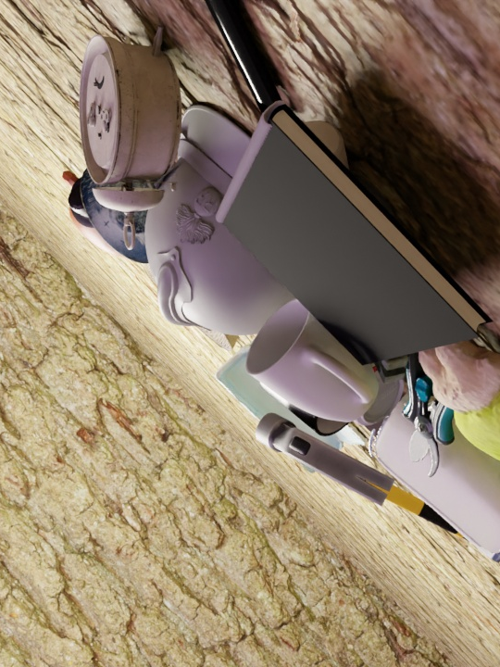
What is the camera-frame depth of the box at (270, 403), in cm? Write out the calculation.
Edge pixels: (227, 361), (342, 448)
Physical size across the line of sight ≈ 19.3 cm
Size in pixels = √((342 − 227)² + (448 − 361)²) = 144 px
Focal length ≈ 850 px
Distance = focal length × physical size / size in pixels = 850 × 19.3 / 144 = 113.9 cm
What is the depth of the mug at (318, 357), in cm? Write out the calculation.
Edge pixels: (262, 326), (360, 418)
Physical size across the line of sight ≈ 10.1 cm
Size in pixels = √((360 − 262)² + (418 − 326)²) = 134 px
Distance = focal length × physical size / size in pixels = 850 × 10.1 / 134 = 64.1 cm
